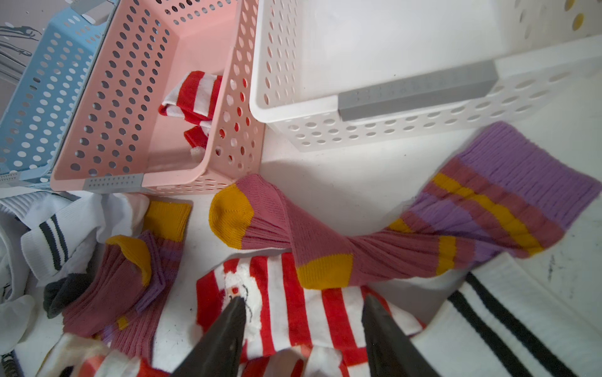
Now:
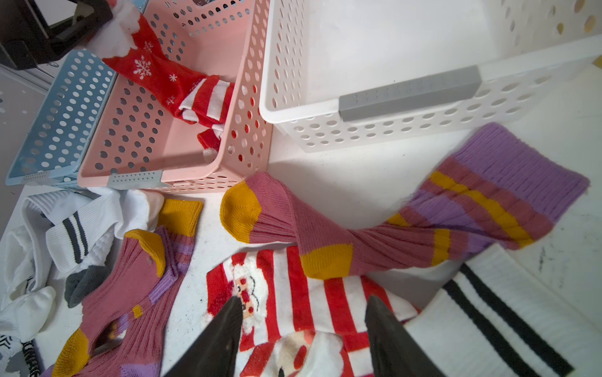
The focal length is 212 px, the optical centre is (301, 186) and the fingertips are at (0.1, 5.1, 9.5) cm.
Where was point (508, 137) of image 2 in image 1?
[517, 137]
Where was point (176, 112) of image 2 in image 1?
[160, 108]
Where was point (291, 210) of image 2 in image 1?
[286, 217]
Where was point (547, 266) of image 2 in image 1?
[557, 275]
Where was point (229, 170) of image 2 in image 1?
[218, 173]
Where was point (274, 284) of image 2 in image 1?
[268, 294]
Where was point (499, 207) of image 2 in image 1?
[509, 214]
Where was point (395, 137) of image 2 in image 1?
[397, 136]
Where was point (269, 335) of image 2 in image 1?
[264, 349]
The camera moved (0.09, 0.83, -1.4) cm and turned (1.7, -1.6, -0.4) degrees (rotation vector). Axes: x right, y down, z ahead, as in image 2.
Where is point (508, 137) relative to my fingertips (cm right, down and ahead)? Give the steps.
In image 1: (517, 137)
Lens distortion: small
Corrected for the turn = (517, 137) rotated by (-1.7, 1.6, 0.4) degrees = (528, 144)
Parallax in x = 528 - 508 = 20 px
Pixels from centre = 528 - 301 = 227 px
Depth = (focal length · move right - pixels from centre · move ahead) / parallax = (212 · 0.09 - 227 · (-1.4)) / 20 = (19.08 - (-317.8)) / 20 = 336.88 / 20 = 16.8 cm
Right of the camera ≈ 16.5 cm
Down from the camera ≈ -3.7 cm
From the fingertips = (right, down, depth) - fingertips = (16.5, -3.7, 16.8) - (0.1, 5.1, 9.5) = (16.4, -8.8, 7.3) cm
Between the fingers? no
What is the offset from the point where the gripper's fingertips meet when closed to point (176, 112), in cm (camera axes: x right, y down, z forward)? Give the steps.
In image 1: (160, 108)
Lens distortion: small
Corrected for the turn = (160, 108) rotated by (-1.7, 1.6, 0.4) degrees = (170, 115)
Parallax in x = 170 - 176 = -6 px, too small to triangulate
Depth ≈ 23.3 cm
Right of the camera ≈ -13.8 cm
Down from the camera ≈ -7.6 cm
From the fingertips = (right, down, depth) - fingertips = (-13.8, -7.6, 23.3) - (0.1, 5.1, 9.5) = (-13.9, -12.7, 13.8) cm
Between the fingers? no
